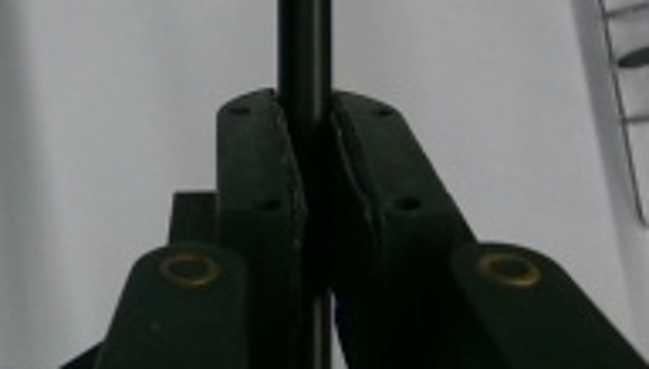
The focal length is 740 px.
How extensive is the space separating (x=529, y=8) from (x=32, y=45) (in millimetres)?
182

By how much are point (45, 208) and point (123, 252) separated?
22 mm

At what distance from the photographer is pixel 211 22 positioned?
197mm

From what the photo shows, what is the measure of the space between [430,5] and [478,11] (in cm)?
2.2

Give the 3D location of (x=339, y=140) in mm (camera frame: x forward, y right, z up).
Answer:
(91, 2, 6)

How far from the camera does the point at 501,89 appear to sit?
26.2 centimetres

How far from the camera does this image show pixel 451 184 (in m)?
0.246

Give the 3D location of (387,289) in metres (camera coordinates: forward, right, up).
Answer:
(0.078, 0.006, -0.010)

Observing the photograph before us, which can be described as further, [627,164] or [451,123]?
[627,164]

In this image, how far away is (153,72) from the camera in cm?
18.7

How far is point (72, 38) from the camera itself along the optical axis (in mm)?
174

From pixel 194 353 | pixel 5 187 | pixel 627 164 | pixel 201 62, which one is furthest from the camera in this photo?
pixel 627 164

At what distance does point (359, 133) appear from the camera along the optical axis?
0.292ft

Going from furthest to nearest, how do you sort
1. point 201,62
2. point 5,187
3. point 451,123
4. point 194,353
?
point 451,123
point 201,62
point 5,187
point 194,353

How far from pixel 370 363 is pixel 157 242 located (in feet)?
0.374

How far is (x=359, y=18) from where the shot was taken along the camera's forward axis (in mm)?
228

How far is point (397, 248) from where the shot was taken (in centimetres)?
7.6

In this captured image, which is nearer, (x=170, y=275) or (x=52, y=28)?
(x=170, y=275)

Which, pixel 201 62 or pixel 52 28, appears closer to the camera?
pixel 52 28

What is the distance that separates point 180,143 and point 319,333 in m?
0.109

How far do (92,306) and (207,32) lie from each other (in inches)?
3.06

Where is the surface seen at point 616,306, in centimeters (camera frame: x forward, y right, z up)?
(29.0, 10.6, -4.4)

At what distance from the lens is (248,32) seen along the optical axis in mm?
204
